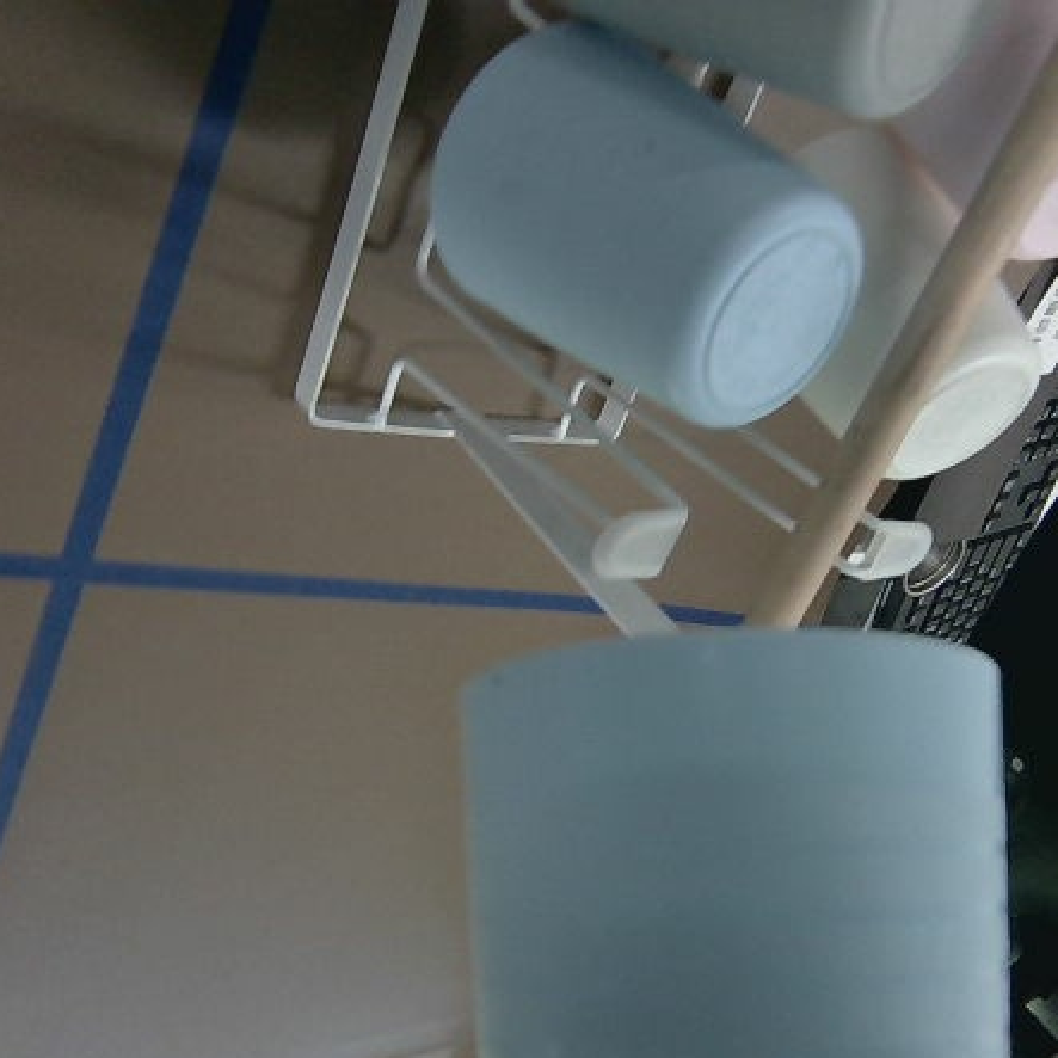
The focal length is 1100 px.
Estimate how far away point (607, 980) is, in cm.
10.9
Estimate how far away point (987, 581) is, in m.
0.93
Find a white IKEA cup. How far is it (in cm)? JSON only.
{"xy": [741, 920], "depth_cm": 10.6}
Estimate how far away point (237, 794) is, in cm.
47.6
